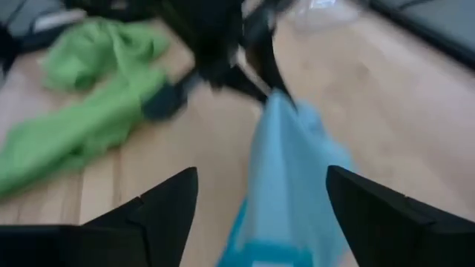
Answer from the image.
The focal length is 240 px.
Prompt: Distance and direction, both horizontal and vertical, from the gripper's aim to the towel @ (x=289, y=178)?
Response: right by 29 millimeters and down by 41 millimeters

